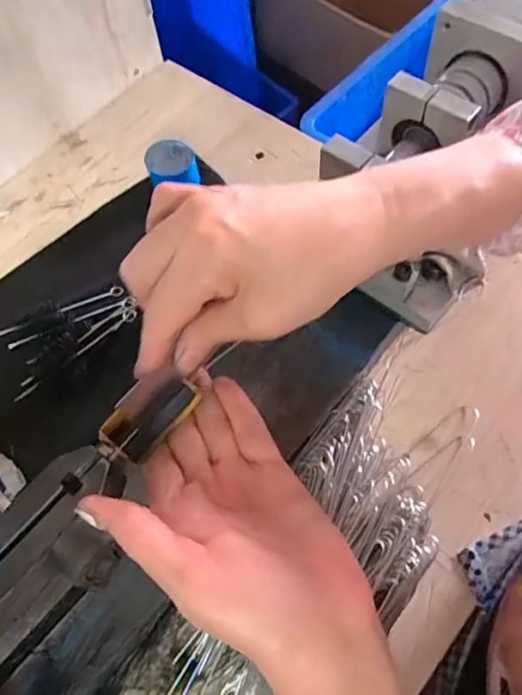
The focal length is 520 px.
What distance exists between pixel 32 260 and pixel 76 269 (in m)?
0.05

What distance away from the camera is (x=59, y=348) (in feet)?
1.46

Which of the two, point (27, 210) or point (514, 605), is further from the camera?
point (27, 210)

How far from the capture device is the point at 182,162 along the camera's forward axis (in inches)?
19.95

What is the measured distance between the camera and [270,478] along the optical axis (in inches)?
10.47

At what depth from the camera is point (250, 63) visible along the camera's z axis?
122.3cm

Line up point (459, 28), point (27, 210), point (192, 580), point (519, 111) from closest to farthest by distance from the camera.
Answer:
point (192, 580) < point (519, 111) < point (459, 28) < point (27, 210)

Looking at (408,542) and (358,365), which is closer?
(408,542)

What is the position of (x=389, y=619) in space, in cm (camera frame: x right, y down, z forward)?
(8.2, 17.5, 33.5)

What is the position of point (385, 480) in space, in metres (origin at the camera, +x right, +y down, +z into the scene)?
(0.091, 0.097, 0.381)

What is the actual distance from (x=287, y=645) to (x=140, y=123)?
0.55m

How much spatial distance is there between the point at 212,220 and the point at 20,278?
0.35 m

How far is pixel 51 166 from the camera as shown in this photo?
1.904ft

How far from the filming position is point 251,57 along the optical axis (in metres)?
1.22

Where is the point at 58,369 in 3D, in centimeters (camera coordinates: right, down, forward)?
(-16.9, 1.8, 43.5)

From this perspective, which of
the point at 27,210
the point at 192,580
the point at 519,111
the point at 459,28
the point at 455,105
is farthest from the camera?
the point at 27,210

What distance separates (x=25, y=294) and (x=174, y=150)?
20.0cm

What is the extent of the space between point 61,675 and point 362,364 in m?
0.29

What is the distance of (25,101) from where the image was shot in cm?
53.6

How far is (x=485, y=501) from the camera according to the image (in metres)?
0.39

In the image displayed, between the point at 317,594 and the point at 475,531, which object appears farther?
the point at 475,531

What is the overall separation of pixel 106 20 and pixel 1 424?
438 millimetres

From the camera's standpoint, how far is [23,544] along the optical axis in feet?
0.80
